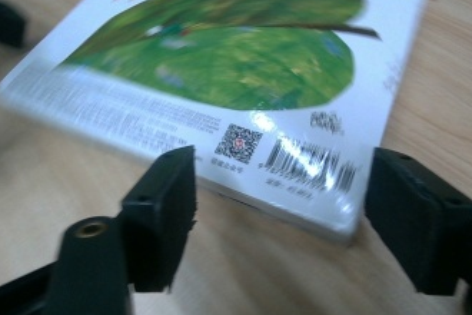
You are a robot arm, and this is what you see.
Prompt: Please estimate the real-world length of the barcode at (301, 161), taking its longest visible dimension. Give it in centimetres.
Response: ~3.1 centimetres.

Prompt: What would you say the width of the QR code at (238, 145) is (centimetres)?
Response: ~1.4 centimetres.

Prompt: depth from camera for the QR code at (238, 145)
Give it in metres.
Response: ~0.124 metres.

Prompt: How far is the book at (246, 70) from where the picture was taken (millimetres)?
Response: ~140 millimetres.

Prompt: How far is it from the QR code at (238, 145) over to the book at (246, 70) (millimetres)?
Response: ~38 millimetres.

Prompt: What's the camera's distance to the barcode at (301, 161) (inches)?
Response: ~4.7 inches.

